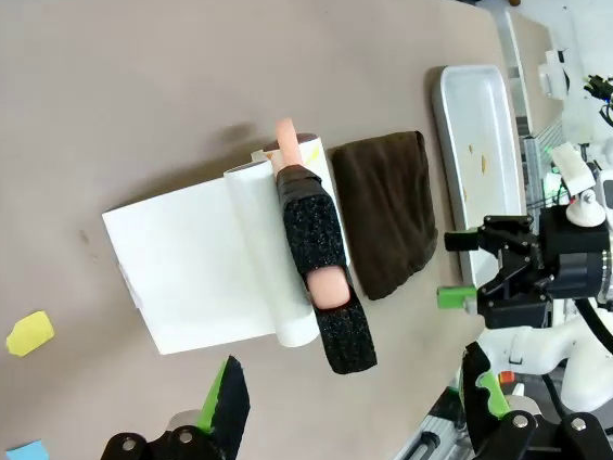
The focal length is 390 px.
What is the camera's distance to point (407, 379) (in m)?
0.480

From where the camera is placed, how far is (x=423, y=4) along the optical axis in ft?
1.629

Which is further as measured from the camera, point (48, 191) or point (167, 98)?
point (167, 98)

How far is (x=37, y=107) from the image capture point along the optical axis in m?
0.188

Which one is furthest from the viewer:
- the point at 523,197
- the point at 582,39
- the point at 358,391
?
the point at 582,39

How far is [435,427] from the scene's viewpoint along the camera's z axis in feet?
2.805

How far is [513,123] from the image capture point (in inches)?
29.97

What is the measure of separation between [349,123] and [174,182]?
199 millimetres

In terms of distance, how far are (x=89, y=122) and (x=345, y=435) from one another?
1.273 ft

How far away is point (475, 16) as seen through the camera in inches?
25.44

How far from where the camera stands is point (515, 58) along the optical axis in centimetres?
150.8

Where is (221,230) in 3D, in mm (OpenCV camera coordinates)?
(-48, 0, 220)

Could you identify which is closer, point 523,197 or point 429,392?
point 429,392

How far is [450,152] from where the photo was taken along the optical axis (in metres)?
0.497

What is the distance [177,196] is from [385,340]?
313 mm

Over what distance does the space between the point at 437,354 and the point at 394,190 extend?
0.273m

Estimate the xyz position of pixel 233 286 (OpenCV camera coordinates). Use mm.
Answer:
(-43, 34, 230)

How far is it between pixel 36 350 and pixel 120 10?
22.5 centimetres

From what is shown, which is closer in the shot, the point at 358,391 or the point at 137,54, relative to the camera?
the point at 137,54

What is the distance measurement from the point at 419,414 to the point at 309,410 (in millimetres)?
241

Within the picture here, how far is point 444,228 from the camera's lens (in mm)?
531

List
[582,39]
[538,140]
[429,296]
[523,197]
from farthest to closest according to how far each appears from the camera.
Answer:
[582,39] → [538,140] → [523,197] → [429,296]

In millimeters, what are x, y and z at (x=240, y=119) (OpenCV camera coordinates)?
(-51, -85, 293)
